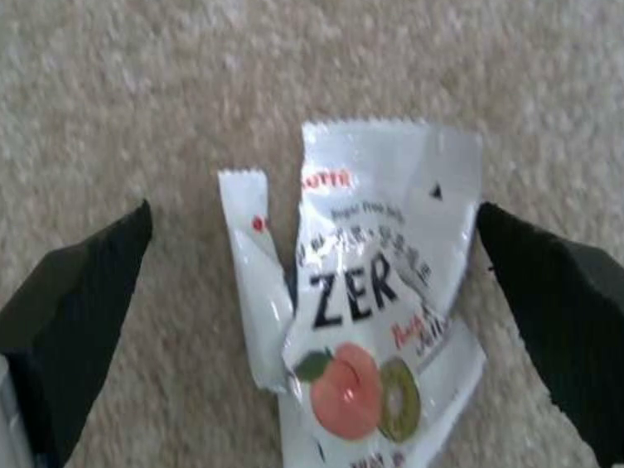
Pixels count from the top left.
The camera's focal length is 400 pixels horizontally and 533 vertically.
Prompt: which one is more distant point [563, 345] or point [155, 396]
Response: point [155, 396]

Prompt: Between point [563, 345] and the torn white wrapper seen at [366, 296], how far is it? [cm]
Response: 4.7

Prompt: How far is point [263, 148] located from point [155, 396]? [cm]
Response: 6.8

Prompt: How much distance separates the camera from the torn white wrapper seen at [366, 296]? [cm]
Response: 11.7

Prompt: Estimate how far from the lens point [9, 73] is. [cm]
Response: 12.1

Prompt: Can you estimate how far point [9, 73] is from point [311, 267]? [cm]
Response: 10.8

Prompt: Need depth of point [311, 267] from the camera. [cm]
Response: 11.8

